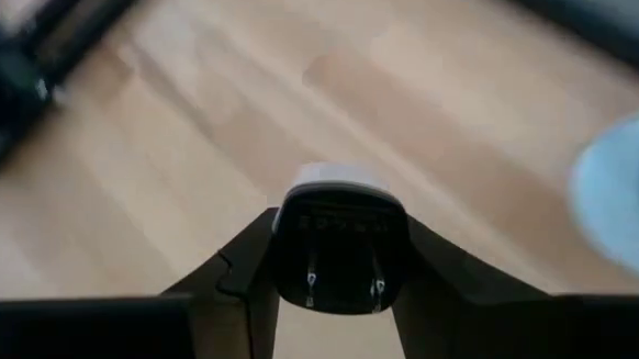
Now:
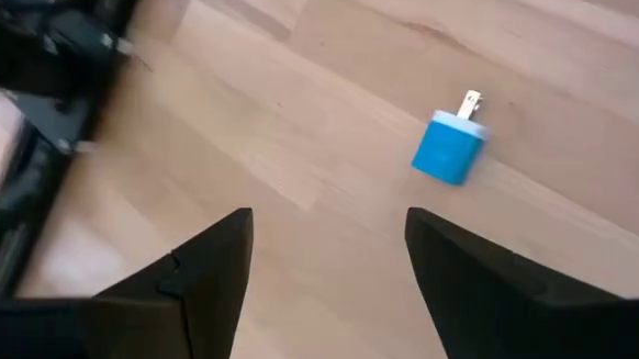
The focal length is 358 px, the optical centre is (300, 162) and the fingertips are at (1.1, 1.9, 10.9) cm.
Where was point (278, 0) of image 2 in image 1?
[212, 100]
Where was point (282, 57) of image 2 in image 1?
[204, 150]
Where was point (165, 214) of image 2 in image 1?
[56, 267]
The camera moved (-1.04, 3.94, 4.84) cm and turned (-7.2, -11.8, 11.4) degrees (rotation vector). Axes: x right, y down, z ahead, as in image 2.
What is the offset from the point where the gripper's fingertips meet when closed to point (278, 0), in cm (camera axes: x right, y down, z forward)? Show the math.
Same point in image 1: (212, 100)
Lens distortion: small
Without the rotation = (212, 100) rotated by (7.2, 11.8, -11.4) degrees = (271, 67)
Shift in y = 67 - 0 = 67 px
Pixels from centre = 67 - 162 = -95 px
Depth = (focal length · move down - pixels from centre · move ahead) / shift = (358 · 3.94 - (-95) · 4.84) / 67 = (1410.52 - (-459.8)) / 67 = 1870.32 / 67 = 27.9 cm
Right of the camera = (x - centre x) · depth / focal length = (278 - 300) · 27.9 / 358 = -1.7 cm
Down from the camera = (y - centre y) · depth / focal length = (0 - 162) · 27.9 / 358 = -12.6 cm
From the fingertips = (right, down, depth) - fingertips = (-1.7, -12.6, 27.9) - (1.1, 1.9, 10.9) = (-2.8, -14.5, 17.0) cm
Would closing now pinch that exact spot? no
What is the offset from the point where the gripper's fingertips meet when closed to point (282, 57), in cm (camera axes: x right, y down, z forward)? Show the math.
Same point in image 1: (204, 150)
Lens distortion: small
Without the rotation = (204, 150) rotated by (7.2, 11.8, -11.4) degrees = (274, 117)
Shift in y = 117 - 57 = 60 px
Pixels from centre = 117 - 162 = -45 px
Depth = (focal length · move down - pixels from centre · move ahead) / shift = (358 · 3.94 - (-45) · 4.84) / 60 = (1410.52 - (-217.8)) / 60 = 1628.32 / 60 = 27.1 cm
Right of the camera = (x - centre x) · depth / focal length = (282 - 300) · 27.1 / 358 = -1.4 cm
Down from the camera = (y - centre y) · depth / focal length = (57 - 162) · 27.1 / 358 = -7.9 cm
From the fingertips = (right, down, depth) - fingertips = (-1.4, -7.9, 27.1) - (1.1, 1.9, 10.9) = (-2.5, -9.8, 16.2) cm
Would closing now pinch that exact spot? no
